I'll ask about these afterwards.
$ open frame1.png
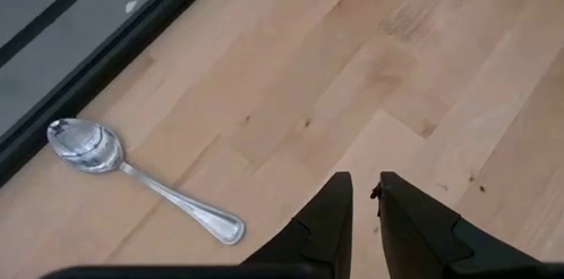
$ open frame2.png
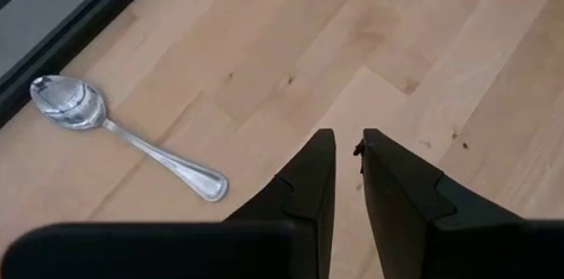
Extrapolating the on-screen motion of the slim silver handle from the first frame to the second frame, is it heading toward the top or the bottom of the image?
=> The top
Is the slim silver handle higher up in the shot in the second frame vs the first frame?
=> Yes
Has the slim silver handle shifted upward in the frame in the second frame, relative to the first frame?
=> Yes
